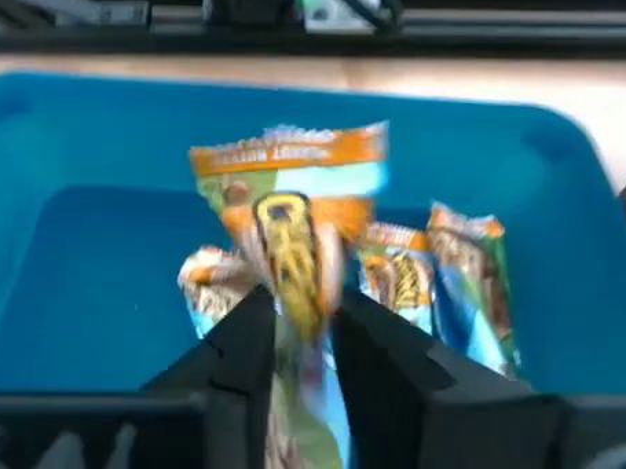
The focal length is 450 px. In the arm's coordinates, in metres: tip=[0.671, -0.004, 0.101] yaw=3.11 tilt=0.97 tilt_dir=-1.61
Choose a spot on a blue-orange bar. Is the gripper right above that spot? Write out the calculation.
Blue-orange bar: pixel (292, 255)
Where the gripper would land: (301, 299)
Offset right in the image ≈ -0.002 m
Offset up in the image ≈ 0.008 m
Image right, in the arm's axes = (cos(yaw), sin(yaw)) = (cos(3.11), sin(3.11)) = (-1.000, 0.032)
Image up, in the arm's axes = (-sin(yaw), cos(yaw)) = (-0.032, -1.000)
Move = offset right × image right + offset up × image up = -0.002 × (-1.000, 0.032) + 0.008 × (-0.032, -1.000) = (0.002, -0.008) m
Goal = tip + move = (0.671, -0.004) + (0.002, -0.008) = (0.673, -0.012) m
Distance to move = √(0.002² + (-0.008)²) = 0.008 m
Lined up (within 0.02 m)? 0.008 < 0.02, so yes
